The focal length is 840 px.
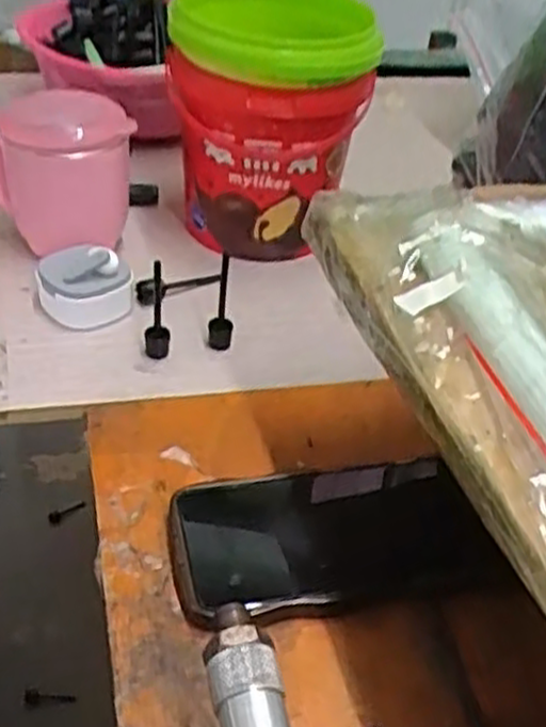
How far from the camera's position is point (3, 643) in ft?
3.585

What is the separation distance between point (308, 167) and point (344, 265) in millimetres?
219

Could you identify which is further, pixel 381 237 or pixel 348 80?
pixel 348 80

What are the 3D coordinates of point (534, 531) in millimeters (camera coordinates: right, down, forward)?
(75, 48, 235)

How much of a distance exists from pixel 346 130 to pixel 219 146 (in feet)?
0.271

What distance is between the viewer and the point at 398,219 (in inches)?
14.19

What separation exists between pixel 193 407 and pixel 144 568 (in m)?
0.112

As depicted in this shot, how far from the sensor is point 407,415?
0.455 metres

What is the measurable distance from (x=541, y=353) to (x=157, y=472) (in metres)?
0.217

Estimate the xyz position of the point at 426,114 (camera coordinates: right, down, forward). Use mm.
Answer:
(158, -255, 880)

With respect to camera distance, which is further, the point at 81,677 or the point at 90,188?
the point at 81,677

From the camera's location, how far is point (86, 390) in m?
0.481

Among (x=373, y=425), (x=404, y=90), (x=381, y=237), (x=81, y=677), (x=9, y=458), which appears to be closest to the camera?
(x=381, y=237)

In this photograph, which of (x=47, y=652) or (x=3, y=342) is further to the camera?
(x=47, y=652)

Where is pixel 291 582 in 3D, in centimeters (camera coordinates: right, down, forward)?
(0.8, 9.7, 36.5)

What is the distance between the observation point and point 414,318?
1.031ft

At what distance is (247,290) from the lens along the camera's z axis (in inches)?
21.76

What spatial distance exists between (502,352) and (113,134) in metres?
0.315

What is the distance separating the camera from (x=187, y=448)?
17.33 inches

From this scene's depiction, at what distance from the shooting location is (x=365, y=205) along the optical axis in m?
0.379

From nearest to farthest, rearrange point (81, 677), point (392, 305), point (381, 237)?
point (392, 305) → point (381, 237) → point (81, 677)

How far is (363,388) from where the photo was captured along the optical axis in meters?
0.489

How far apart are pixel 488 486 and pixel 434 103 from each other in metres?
0.701
